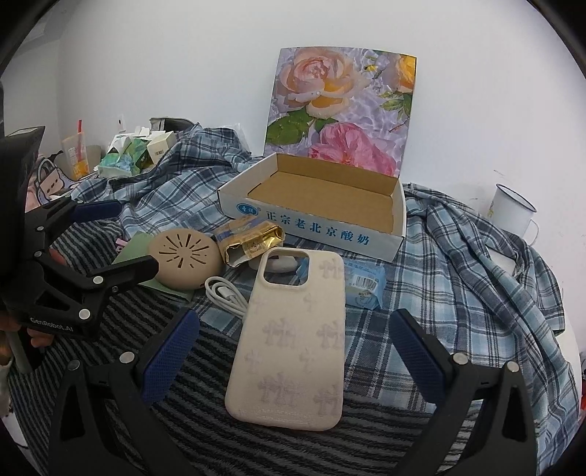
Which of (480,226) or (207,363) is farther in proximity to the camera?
(480,226)

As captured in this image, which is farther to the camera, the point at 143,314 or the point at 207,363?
the point at 143,314

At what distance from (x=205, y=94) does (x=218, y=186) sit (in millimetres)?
375

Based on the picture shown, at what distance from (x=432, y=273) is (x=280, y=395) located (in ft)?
0.717

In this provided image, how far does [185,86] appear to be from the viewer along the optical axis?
519mm

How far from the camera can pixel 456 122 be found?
1.068 feet

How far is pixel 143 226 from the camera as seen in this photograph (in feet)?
0.961

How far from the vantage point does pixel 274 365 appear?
12.9 centimetres

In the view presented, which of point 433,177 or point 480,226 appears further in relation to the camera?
point 433,177

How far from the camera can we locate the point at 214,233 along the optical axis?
24.1cm

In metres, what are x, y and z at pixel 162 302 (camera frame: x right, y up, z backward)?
(-0.118, -0.052, -0.176)

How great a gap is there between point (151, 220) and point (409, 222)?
407 mm

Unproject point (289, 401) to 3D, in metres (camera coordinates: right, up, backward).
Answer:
(-0.002, -0.094, -0.112)

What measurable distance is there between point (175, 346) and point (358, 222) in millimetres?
282

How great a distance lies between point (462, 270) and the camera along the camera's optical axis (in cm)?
22.4

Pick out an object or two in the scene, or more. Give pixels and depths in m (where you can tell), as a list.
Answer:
- open cardboard box (330, 227): 0.250 m
- white enamel mug (513, 209)
- small blue tissue pack (366, 289): 0.185 m
- striped cloth (183, 432)
- beige phone case (293, 348): 0.138 m

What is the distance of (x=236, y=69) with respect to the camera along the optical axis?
44.5 centimetres

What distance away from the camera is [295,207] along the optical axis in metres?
0.334
